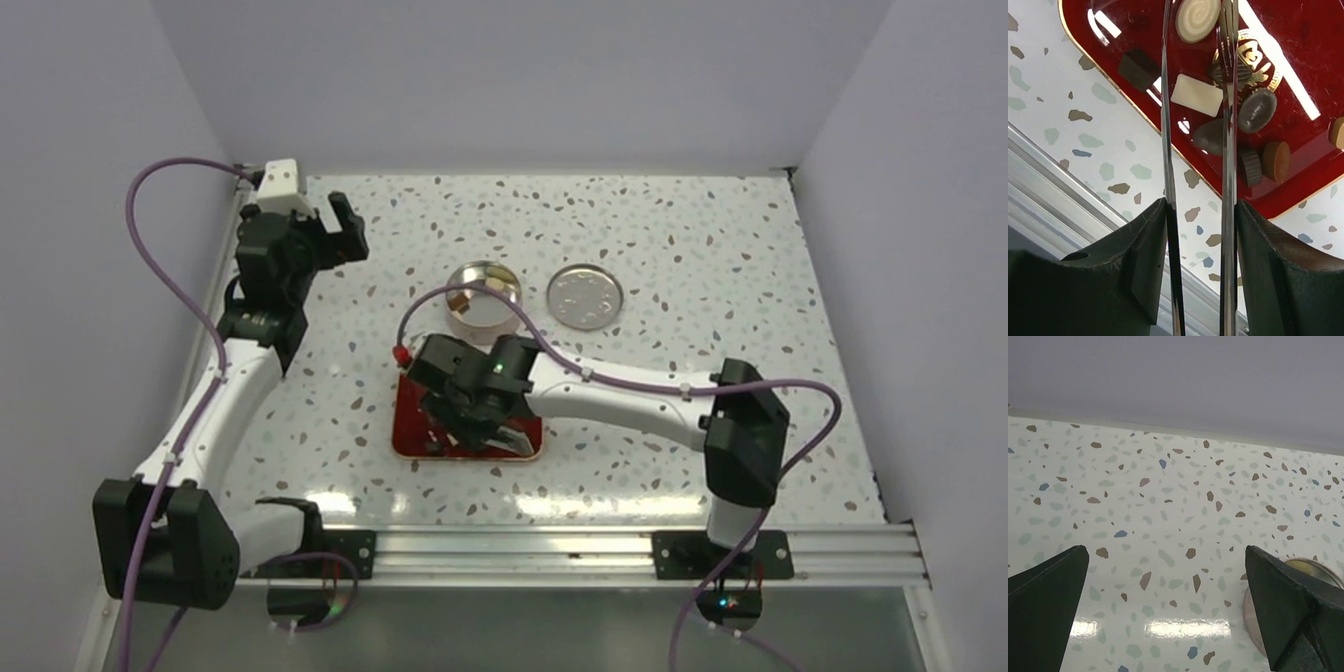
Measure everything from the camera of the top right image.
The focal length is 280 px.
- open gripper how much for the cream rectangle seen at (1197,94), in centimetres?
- 2 centimetres
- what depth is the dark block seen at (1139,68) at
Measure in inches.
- 7 inches
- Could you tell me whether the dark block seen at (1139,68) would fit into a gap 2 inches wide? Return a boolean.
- true
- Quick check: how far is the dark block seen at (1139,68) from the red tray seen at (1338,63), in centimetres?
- 15 centimetres
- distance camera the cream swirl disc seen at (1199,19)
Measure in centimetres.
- 18 centimetres
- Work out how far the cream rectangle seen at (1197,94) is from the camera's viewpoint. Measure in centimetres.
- 20 centimetres
